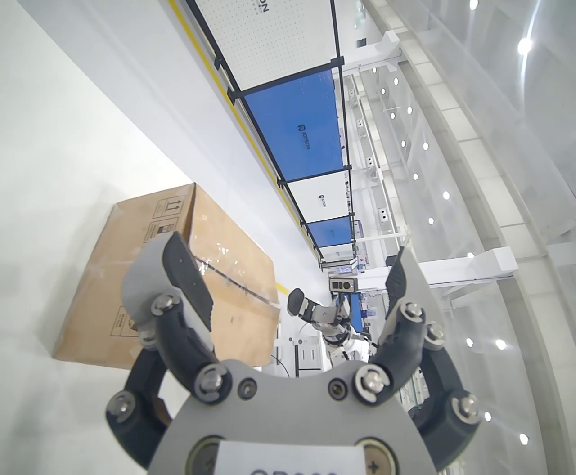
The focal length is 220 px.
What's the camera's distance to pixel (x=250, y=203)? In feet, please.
7.9
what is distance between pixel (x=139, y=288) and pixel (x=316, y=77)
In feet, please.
8.5
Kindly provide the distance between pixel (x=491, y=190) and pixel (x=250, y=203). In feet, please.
17.2
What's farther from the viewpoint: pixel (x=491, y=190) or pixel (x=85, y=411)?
pixel (x=491, y=190)
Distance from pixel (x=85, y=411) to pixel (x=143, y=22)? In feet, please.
6.3
